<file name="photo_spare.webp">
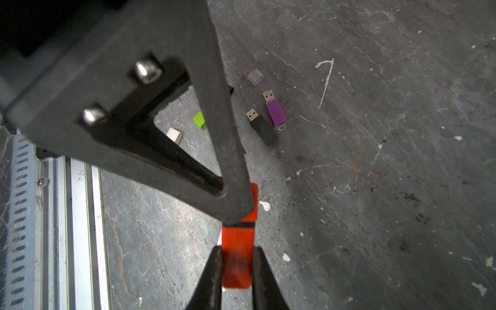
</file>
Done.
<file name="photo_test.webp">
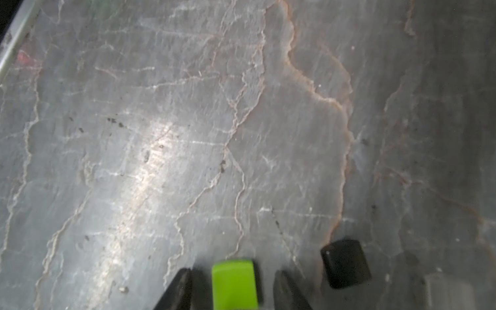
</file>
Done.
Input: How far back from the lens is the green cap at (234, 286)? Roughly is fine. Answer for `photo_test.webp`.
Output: 9 cm or so.
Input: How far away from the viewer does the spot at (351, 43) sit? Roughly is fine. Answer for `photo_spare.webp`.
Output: It's roughly 23 cm from the lens.
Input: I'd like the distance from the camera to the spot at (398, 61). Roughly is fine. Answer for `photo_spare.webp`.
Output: Its depth is about 22 cm.
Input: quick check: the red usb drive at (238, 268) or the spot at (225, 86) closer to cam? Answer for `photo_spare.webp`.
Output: The nearer one is the spot at (225, 86).
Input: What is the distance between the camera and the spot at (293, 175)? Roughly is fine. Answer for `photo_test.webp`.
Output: The camera is 10 cm from the spot at (293, 175).
